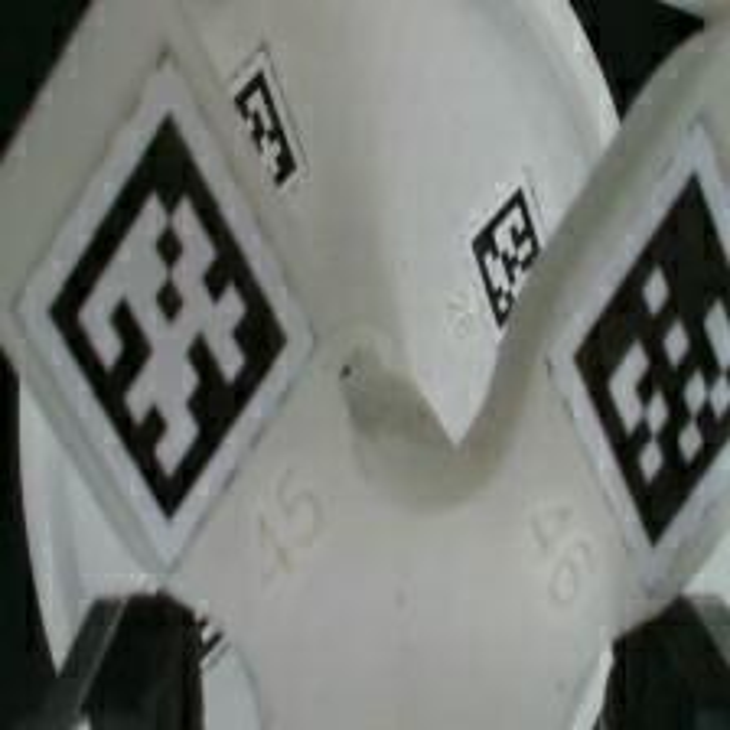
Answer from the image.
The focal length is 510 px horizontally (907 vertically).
Input: Is the distance from the camera to the surface at (542, 679) greater than the distance to the surface at (379, 89)?
Output: No
Input: Distance of the surface at (418, 219) from the lens (cm)?
Output: Estimated at 17.6 centimeters.
Input: How far does the camera sit from the surface at (288, 285) (cm)?
Output: Approximately 6.2 centimeters.
Input: The surface at (148, 366) to the surface at (542, 679), how far (cm)?
Output: I'd say 5.7 centimeters.
Input: What's the z-distance of the surface at (699, 343) from the camera (cm)?
Output: About 6.8 centimeters.
